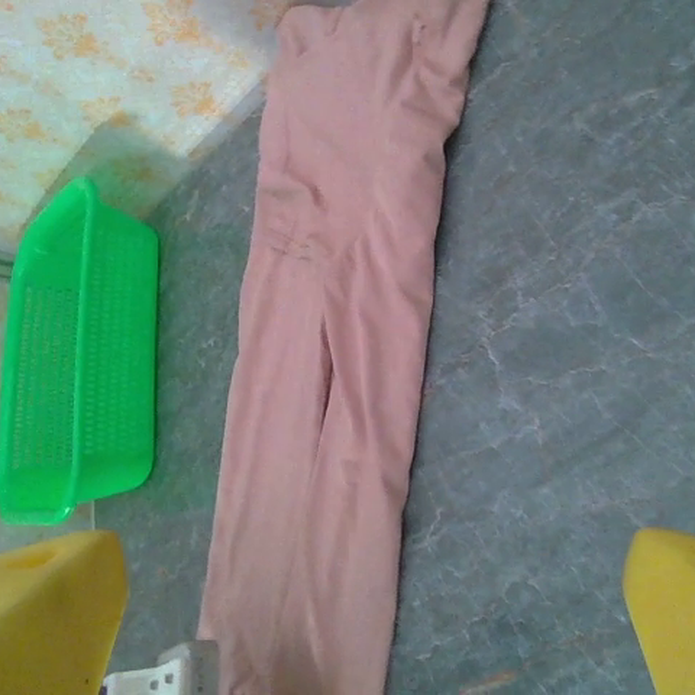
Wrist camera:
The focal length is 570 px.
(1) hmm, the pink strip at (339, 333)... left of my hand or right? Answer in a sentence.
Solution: With the gripper as reference, the pink strip at (339, 333) sits to the left.
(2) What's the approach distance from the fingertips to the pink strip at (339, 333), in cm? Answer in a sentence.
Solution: Projected onto the approach axis, the distance from the fingertips to the pink strip at (339, 333) comes to 31.3 cm.
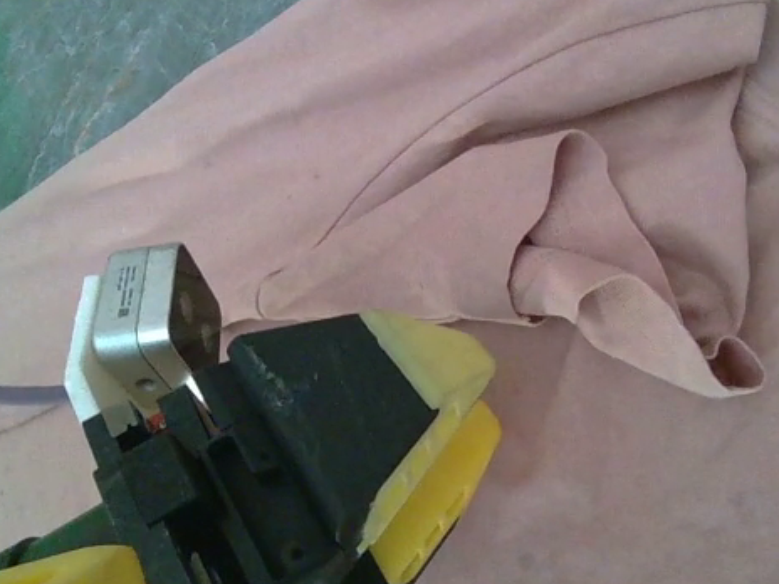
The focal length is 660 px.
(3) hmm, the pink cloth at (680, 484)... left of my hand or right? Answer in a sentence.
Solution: With the gripper as reference, the pink cloth at (680, 484) sits to the right.
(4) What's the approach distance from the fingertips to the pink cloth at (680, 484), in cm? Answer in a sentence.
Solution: Projected onto the approach axis, the distance from the fingertips to the pink cloth at (680, 484) comes to 11.1 cm.
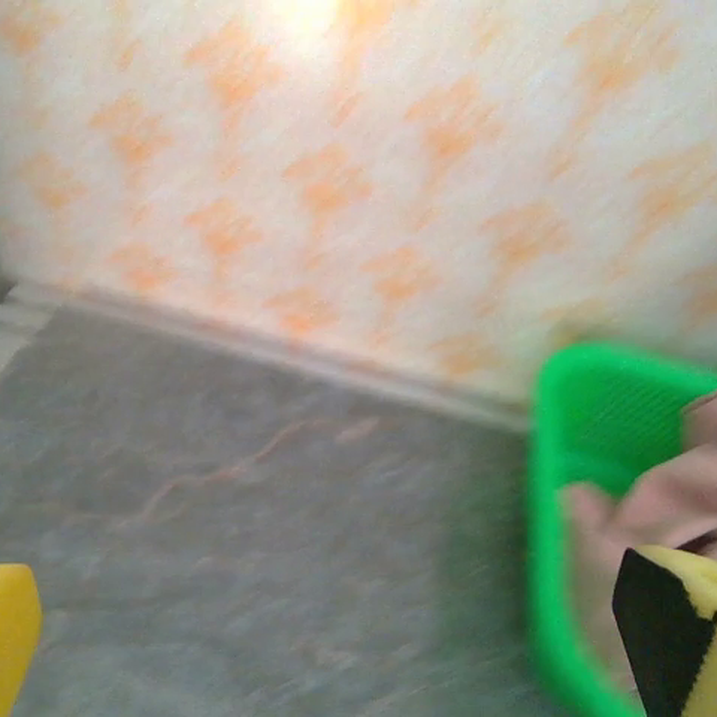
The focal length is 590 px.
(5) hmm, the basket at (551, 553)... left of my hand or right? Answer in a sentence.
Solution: With the gripper as reference, the basket at (551, 553) sits to the right.
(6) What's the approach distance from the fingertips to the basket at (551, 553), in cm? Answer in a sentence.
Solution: Projected onto the approach axis, the distance from the fingertips to the basket at (551, 553) comes to 17.6 cm.
